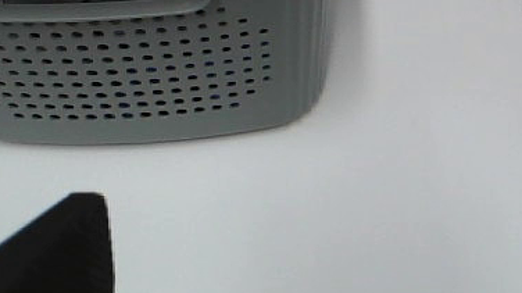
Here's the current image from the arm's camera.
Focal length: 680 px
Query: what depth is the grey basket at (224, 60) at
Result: 37.3 centimetres or so.
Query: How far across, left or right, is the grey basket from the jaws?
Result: Just about 5.3 centimetres to the left.
